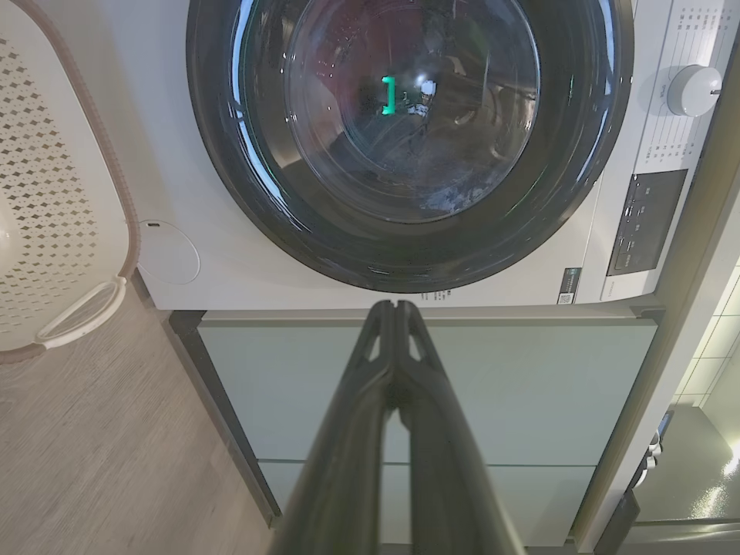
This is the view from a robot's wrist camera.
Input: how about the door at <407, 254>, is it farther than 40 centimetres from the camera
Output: yep
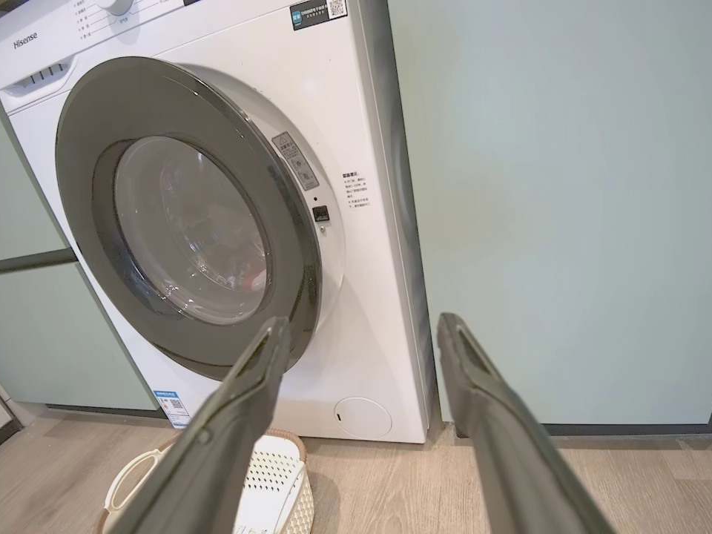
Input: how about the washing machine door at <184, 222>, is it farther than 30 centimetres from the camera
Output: yep
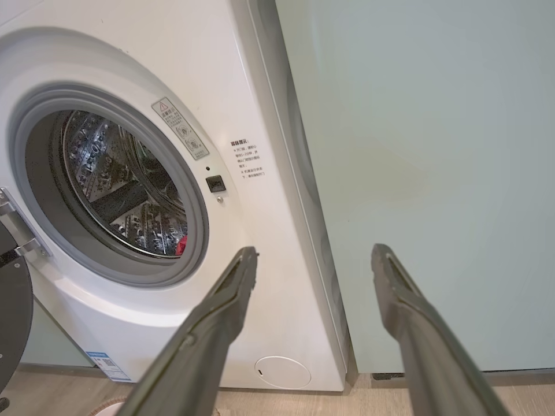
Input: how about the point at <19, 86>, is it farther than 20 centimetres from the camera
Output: yep
